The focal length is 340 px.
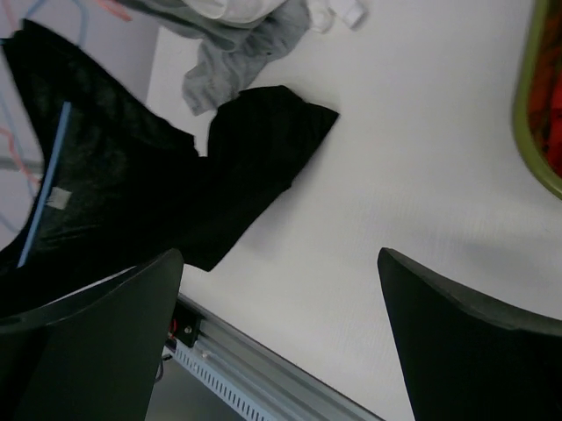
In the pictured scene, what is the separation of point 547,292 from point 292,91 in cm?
39.5

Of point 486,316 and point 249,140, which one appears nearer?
point 486,316

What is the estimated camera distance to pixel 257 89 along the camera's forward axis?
1.731 feet

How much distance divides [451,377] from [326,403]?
44.4 cm

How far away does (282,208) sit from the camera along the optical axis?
21.32 inches

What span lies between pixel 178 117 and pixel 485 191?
23.74 inches

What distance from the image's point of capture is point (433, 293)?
9.7 cm

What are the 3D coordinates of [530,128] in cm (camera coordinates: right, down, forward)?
(15.6, -5.4, 21.2)

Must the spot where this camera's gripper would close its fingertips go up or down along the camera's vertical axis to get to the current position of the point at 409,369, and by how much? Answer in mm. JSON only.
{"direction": "down", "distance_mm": 35}

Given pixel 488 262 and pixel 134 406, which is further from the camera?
pixel 488 262

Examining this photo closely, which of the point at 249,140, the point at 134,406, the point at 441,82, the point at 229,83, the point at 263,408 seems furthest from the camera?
the point at 229,83

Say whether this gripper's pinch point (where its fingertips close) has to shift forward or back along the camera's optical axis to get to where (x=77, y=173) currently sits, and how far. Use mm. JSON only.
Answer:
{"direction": "forward", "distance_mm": 197}

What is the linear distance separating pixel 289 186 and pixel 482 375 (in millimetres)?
426

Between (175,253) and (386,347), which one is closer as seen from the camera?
(175,253)

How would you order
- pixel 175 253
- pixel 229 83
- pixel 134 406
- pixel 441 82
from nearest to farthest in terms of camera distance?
pixel 134 406 → pixel 175 253 → pixel 441 82 → pixel 229 83

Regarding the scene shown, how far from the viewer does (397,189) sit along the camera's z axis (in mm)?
430

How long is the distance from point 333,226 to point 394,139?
0.141m

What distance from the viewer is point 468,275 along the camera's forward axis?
375 millimetres

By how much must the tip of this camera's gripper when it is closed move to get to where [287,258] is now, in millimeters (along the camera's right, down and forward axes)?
(10, 49, 380)

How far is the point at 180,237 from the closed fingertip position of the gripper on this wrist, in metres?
0.273

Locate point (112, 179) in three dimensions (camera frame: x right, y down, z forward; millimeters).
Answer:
(-182, -38, 366)

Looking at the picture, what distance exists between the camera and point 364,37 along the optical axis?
1.550 ft

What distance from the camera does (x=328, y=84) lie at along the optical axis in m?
0.503

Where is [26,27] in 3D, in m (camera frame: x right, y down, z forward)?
(-0.237, -0.174, 0.316)

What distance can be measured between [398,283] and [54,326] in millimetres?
106

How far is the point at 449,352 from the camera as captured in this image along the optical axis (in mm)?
87

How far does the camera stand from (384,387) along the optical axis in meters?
0.425
